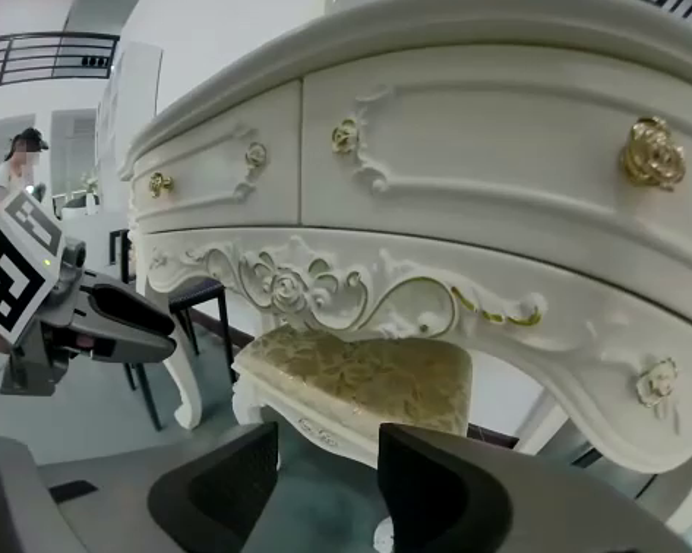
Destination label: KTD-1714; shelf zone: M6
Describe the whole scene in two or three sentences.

An ornate white table with carved decoration and rose-shaped knobs fills most of the view, with a patterned cushioned stool tucked beneath it. Dark gripper fingers reach in from the bottom edge, and another gripper bearing a black-and-white square marker is at the left. A person in a dark cap is in the background of a bright room with white walls.

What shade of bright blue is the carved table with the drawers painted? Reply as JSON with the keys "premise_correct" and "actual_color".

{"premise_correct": false, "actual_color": "white or off-white"}

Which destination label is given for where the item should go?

The destination label is KTD-1714.

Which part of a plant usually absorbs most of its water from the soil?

The roots

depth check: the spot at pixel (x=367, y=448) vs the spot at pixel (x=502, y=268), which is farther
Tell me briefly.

the spot at pixel (x=367, y=448)

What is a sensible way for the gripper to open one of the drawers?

Grip its knob and pull gently, straight out.

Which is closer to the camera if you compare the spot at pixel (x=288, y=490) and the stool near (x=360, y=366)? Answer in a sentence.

It's the stool near (x=360, y=366).

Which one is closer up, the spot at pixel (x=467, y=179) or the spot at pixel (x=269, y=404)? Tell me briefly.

The spot at pixel (x=467, y=179), by the look of it.

